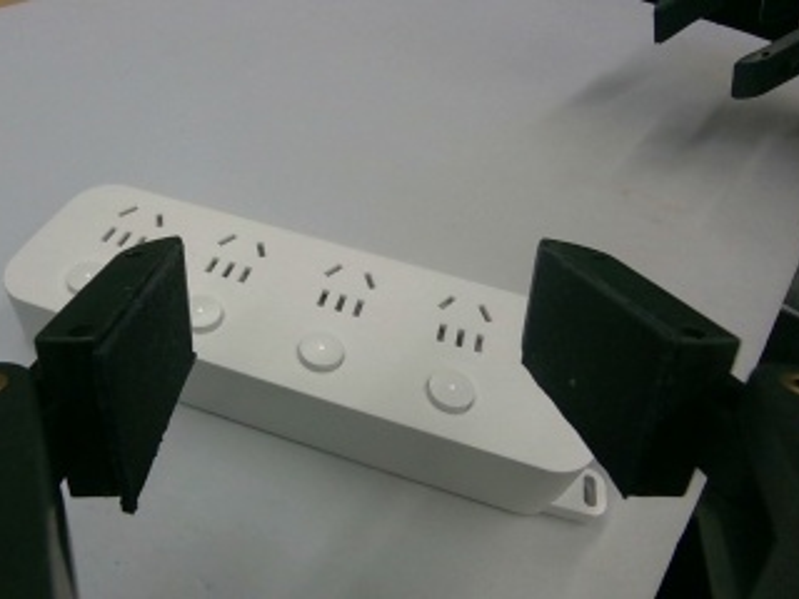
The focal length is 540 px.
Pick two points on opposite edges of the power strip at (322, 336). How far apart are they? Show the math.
Real size ≈ 7.2 cm
Edges: (290, 437), (350, 250)
Apparent size = √((350 - 290)² + (437 - 250)²) = 196 px
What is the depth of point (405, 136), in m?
0.326
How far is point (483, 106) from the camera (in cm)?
35.9
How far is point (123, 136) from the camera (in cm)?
30.4
